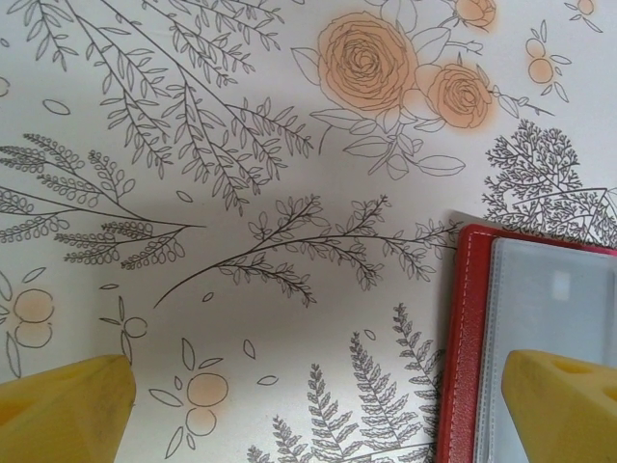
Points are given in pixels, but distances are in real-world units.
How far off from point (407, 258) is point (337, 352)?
4.3 cm

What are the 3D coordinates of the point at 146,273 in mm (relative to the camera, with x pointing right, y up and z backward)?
(-53, -13, -119)

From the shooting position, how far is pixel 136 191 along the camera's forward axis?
120 millimetres

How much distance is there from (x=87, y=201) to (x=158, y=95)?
0.135 ft

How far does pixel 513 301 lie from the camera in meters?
0.145

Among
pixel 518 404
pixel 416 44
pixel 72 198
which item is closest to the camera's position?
pixel 518 404

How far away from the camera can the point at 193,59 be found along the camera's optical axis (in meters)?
0.127

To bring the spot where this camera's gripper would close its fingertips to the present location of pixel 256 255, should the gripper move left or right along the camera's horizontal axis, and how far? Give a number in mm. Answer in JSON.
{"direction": "left", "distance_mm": 20}

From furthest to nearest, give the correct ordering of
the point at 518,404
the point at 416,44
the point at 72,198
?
the point at 416,44, the point at 72,198, the point at 518,404

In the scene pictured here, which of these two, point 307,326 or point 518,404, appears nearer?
point 518,404

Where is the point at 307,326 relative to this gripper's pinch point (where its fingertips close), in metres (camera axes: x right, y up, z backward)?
(-0.003, 0.002, -0.036)

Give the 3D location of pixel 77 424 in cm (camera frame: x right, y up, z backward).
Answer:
(-4.6, -3.8, -7.4)

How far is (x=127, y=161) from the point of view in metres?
0.120

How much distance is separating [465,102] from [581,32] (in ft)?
0.237

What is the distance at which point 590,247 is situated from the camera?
0.519 ft

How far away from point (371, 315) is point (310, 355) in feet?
0.085

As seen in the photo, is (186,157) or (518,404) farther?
(186,157)

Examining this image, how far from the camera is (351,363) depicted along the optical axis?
0.133 meters

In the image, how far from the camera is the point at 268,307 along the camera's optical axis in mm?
127

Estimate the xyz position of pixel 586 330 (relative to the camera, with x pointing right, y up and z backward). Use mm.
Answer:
(115, -41, -155)

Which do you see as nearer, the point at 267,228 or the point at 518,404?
the point at 518,404

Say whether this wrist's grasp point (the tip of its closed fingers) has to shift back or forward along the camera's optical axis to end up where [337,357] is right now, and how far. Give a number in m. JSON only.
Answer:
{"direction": "forward", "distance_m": 0.038}

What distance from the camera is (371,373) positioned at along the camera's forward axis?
13.4cm

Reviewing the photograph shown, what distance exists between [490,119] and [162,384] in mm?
157

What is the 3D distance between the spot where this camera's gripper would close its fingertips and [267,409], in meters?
0.043

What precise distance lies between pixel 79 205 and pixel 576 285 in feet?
0.622

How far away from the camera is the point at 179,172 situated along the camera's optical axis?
12.4cm
